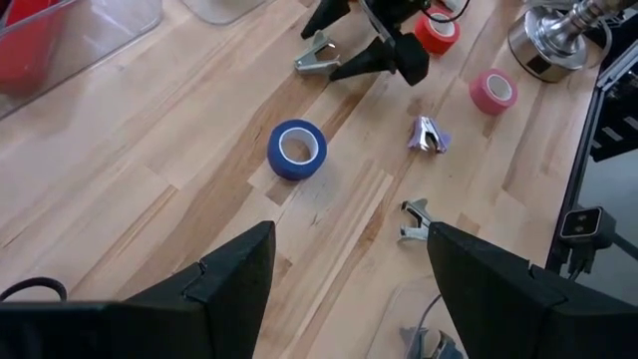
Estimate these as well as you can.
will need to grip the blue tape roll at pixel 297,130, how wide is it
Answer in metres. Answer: roughly 0.062 metres
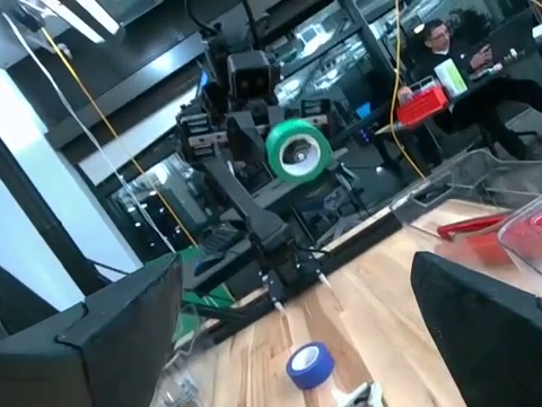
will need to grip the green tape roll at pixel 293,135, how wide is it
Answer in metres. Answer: roughly 0.065 metres
